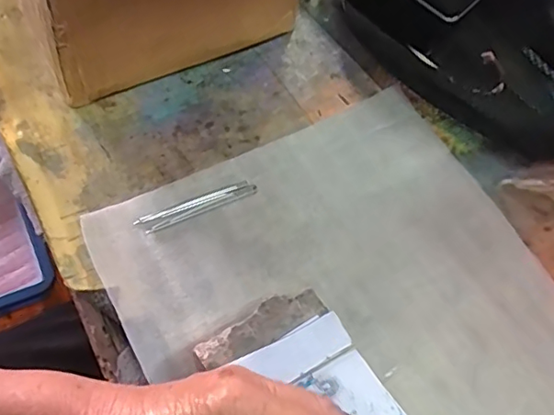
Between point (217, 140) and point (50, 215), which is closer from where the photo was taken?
point (50, 215)

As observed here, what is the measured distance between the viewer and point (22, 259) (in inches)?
24.89

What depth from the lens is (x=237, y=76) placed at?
488 millimetres

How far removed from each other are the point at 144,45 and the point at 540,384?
370 millimetres

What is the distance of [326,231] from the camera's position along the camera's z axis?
434 mm

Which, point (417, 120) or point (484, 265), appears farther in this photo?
point (417, 120)

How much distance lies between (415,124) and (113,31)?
26.3cm

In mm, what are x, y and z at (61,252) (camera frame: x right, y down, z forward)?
(-160, 34, 385)

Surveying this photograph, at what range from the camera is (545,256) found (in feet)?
1.507

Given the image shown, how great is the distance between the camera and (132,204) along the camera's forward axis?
1.351 feet

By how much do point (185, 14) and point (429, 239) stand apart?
25.1 centimetres

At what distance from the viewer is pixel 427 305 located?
1.385 feet

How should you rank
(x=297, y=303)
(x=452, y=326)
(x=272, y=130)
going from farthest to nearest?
(x=272, y=130) → (x=452, y=326) → (x=297, y=303)

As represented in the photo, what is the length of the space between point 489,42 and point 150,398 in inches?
17.29

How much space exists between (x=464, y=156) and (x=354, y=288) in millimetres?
156

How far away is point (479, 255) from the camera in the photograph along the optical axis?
446 millimetres

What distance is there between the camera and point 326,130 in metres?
0.472

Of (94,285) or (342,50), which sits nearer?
(94,285)

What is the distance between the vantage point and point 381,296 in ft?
1.377

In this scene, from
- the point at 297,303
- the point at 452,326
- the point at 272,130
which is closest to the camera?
the point at 297,303

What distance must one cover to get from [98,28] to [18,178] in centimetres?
13.9

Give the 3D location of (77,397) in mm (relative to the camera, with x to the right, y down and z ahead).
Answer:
(-92, 87, 241)

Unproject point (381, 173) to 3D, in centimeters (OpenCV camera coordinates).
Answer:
(8.2, -2.7, 46.7)
